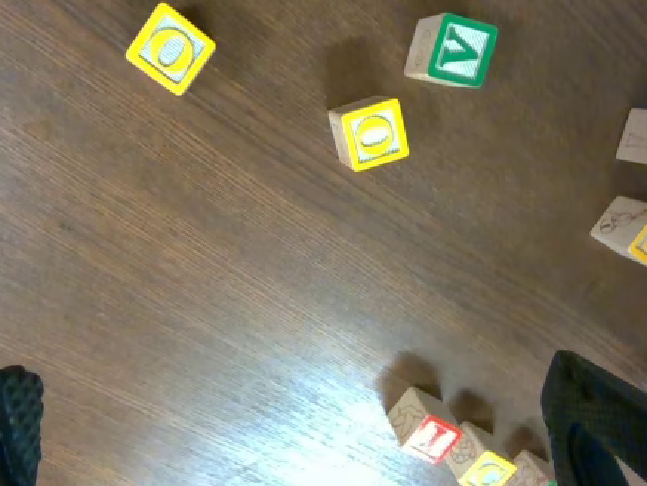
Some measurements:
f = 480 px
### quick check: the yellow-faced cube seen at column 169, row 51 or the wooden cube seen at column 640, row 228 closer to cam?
The yellow-faced cube, I think.

